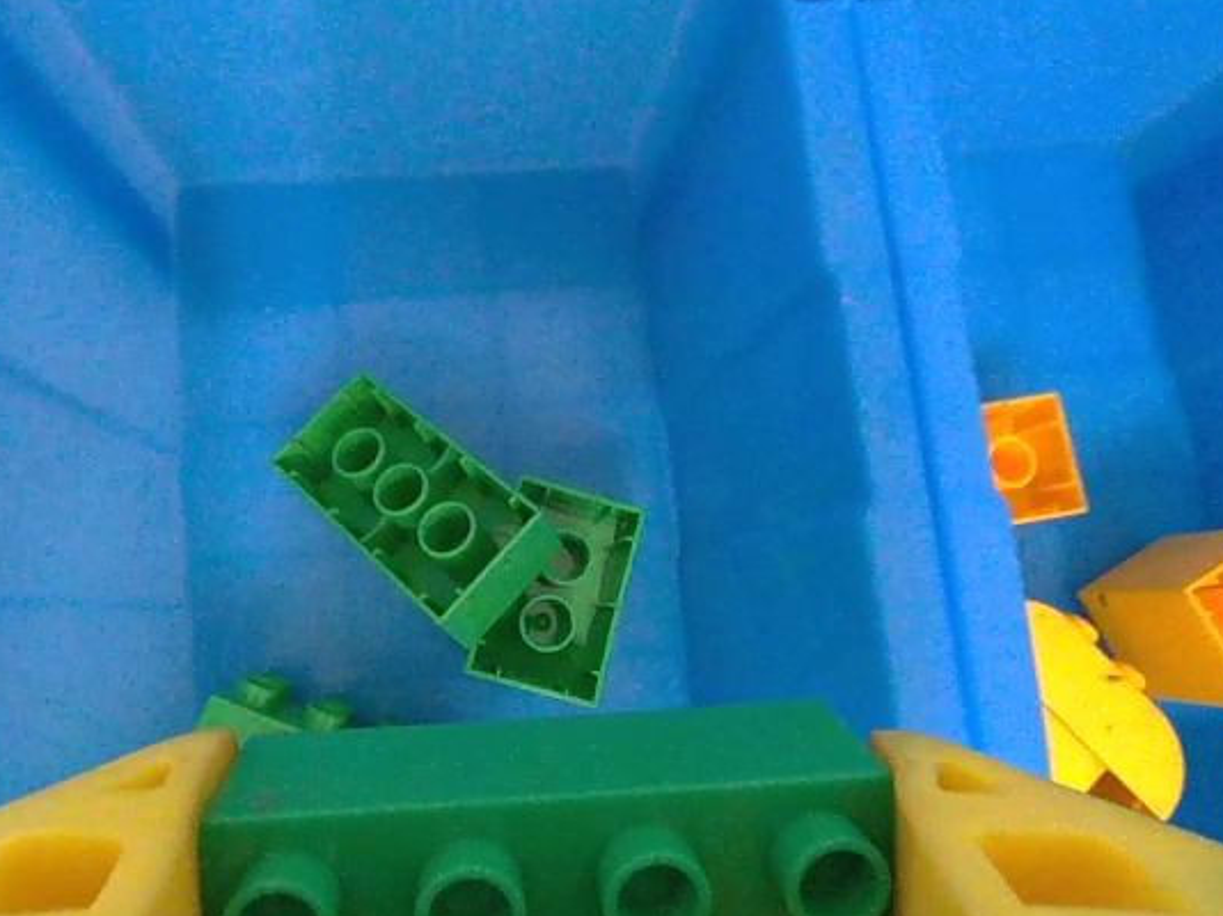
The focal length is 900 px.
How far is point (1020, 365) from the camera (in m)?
0.254
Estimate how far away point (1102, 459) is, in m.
0.251
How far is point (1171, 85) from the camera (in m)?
0.227
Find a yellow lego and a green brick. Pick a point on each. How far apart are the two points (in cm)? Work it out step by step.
Yellow lego: pixel (1196, 610), depth ≈ 20.3 cm
Green brick: pixel (550, 644), depth ≈ 20.5 cm
Gap across the image ≈ 14.8 cm
Depth gap = 20.5 − 20.3 = 0.2 cm
Distance = √(gap across the image² + depth gap²) = √(14.8² + 0.2²) = 14.8 cm
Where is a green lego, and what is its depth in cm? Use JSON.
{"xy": [663, 853], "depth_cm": 7.3}
